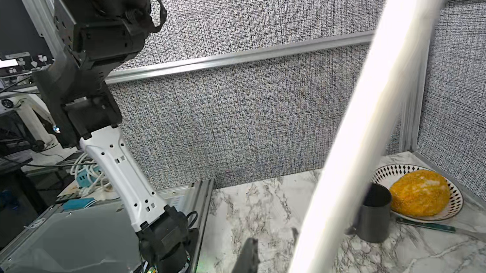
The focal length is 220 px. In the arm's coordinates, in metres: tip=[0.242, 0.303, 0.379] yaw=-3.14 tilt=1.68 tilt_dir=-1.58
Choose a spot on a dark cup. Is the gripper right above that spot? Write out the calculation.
Dark cup: pixel (375, 213)
Where the gripper would land: below the picture
Error right in the picture ≈ 0.177 m
Error up in the picture ≈ 0.305 m
Picture right, in the arm's axes = (cos(yaw), sin(yaw)) = (cos(-3.14), sin(-3.14)) = (-1.000, -0.002)
Picture up, in the arm's axes = (-sin(yaw), cos(yaw)) = (0.002, -1.000)
Move = error right × picture right + error up × picture up = 0.177 × (-1.000, -0.002) + 0.305 × (0.002, -1.000) = (-0.176, -0.305) m
New position = tip + move = (0.242, 0.303) + (-0.176, -0.305) = (0.066, -0.002) m
Length of the move = √((-0.176)² + (-0.305)²) = 0.352 m
Lined up (within 0.02 m)? 0.352 ≥ 0.02, so no
